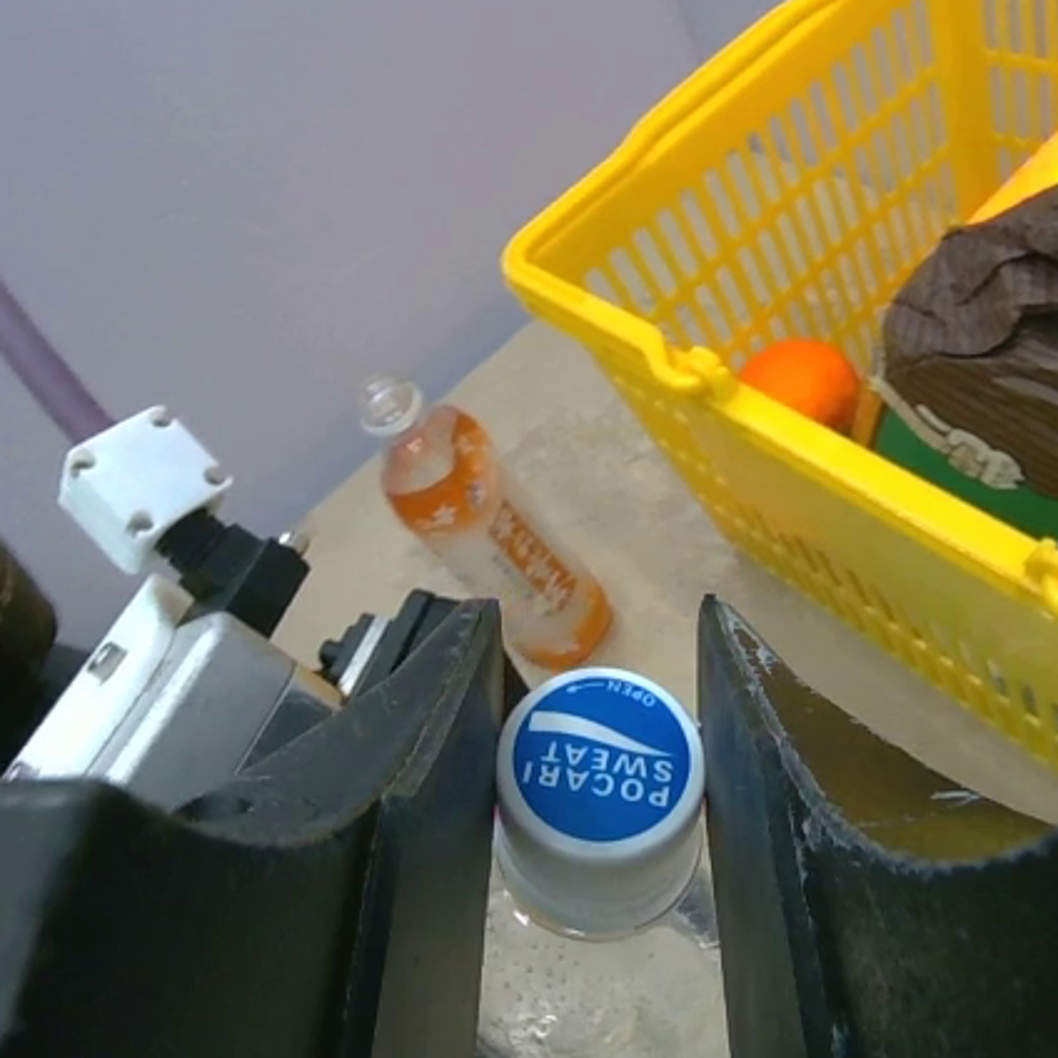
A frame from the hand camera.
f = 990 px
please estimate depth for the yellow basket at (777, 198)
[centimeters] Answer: The depth is 51.7 centimeters.
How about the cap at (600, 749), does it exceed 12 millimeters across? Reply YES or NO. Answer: YES
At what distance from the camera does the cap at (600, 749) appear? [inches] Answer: That's 5.5 inches.
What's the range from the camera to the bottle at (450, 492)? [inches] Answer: I'd say 18.6 inches.
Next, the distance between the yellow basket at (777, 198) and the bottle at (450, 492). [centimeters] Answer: Roughly 23.1 centimeters.
